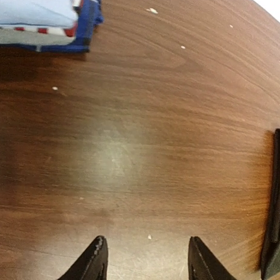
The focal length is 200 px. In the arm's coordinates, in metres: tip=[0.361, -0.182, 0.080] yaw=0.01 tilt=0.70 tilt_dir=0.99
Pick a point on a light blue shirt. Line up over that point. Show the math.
Light blue shirt: at (9, 6)
Where the gripper would land: (110, 216)
Error right in the picture ≈ -0.075 m
Error up in the picture ≈ 0.107 m
Picture right, in the arm's axes = (cos(yaw), sin(yaw)) = (cos(0.01), sin(0.01)) = (1.000, 0.010)
Picture up, in the arm's axes = (-sin(yaw), cos(yaw)) = (-0.010, 1.000)
Move = error right * picture right + error up * picture up = -0.075 * (1.000, 0.010) + 0.107 * (-0.010, 1.000) = (-0.076, 0.106) m
Target = tip + move = (0.361, -0.182) + (-0.076, 0.106) = (0.285, -0.076) m
Length of the move = sqrt((-0.076)^2 + 0.106^2) = 0.130 m
Lined up before moving (within 0.02 m)? 0.130 >= 0.02, so no
